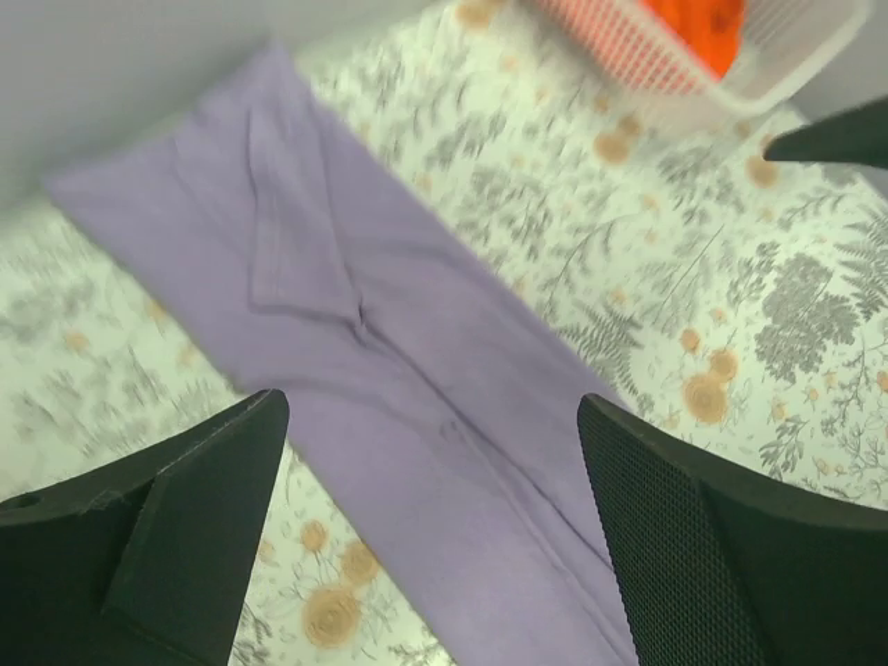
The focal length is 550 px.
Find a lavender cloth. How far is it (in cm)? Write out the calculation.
Position in the image: (312, 278)
Edges: (304, 454), (498, 284)
Size in the image = √((498 − 304)² + (454 − 284)²) = 258 px
Physical size ≈ 21.4 cm
Depth = focal length × physical size ÷ size in the image = 550 × 21.4 ÷ 258 = 45.6 cm
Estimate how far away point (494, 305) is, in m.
0.469
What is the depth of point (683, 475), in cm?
8.8
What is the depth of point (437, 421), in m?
0.431
